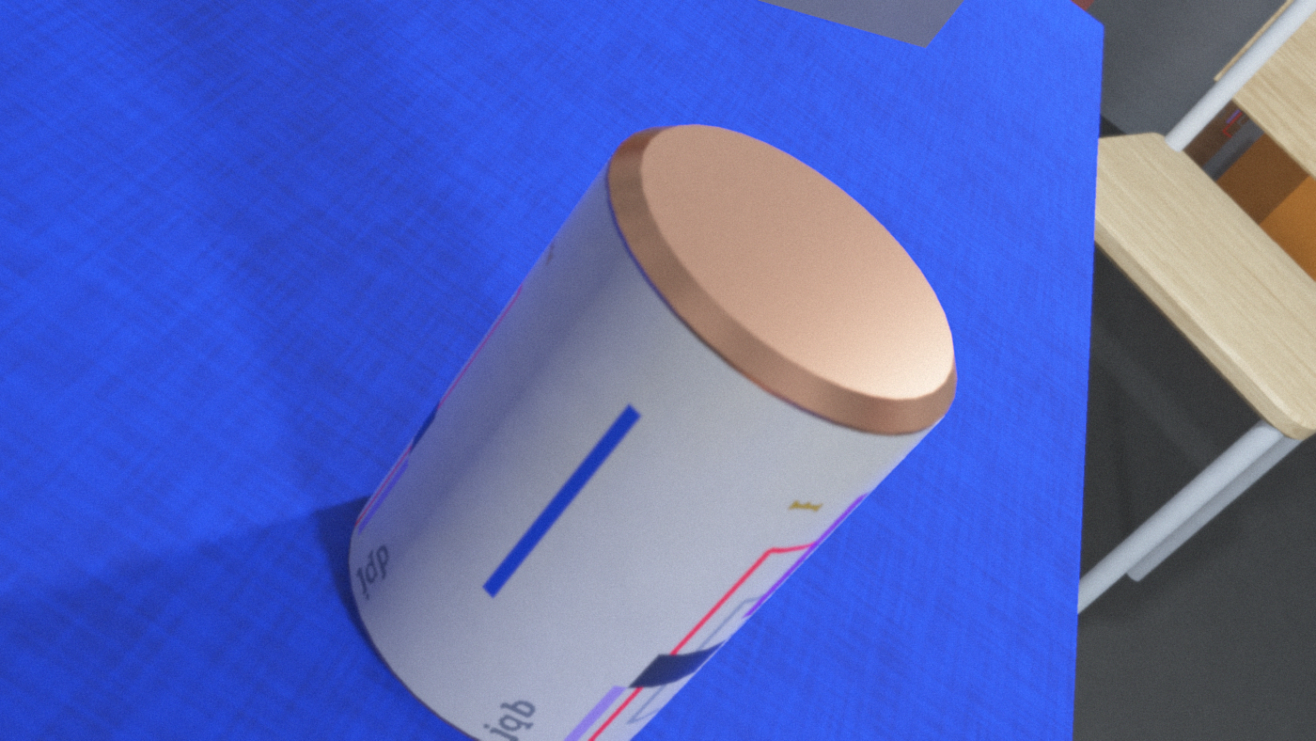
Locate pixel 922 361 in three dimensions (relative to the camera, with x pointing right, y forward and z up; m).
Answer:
(0.046, 0.280, 0.002)

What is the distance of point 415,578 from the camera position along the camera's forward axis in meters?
0.302

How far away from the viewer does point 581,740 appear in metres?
0.313

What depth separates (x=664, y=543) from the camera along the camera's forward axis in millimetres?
276

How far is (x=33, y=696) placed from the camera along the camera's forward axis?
0.270 metres

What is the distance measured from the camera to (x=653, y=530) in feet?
0.900

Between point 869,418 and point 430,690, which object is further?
point 430,690

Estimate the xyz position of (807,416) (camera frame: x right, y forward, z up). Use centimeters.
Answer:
(2.4, 25.8, -0.7)

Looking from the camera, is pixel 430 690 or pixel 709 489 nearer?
pixel 709 489

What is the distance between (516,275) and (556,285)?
0.158 meters

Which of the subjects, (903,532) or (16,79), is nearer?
(16,79)

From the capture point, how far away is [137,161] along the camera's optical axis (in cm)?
37.9

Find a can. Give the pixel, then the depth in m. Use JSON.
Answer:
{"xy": [648, 440], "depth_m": 0.266}

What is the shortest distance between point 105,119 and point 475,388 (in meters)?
0.146

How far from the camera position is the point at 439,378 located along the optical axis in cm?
38.5

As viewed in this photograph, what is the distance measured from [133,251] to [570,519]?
0.452 feet

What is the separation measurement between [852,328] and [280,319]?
0.151 metres

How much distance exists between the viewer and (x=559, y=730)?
1.012ft
